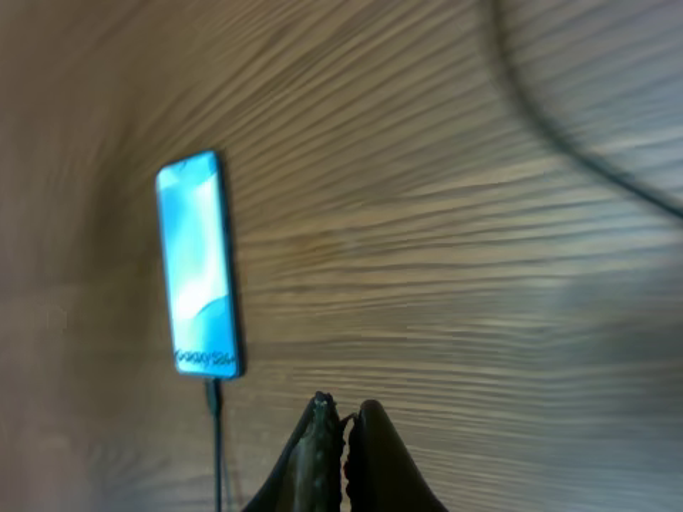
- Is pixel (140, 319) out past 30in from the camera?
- No
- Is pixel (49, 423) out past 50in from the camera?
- No
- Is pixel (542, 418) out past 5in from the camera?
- Yes
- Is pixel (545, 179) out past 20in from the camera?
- No
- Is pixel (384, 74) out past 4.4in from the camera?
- Yes
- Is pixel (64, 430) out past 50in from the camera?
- No
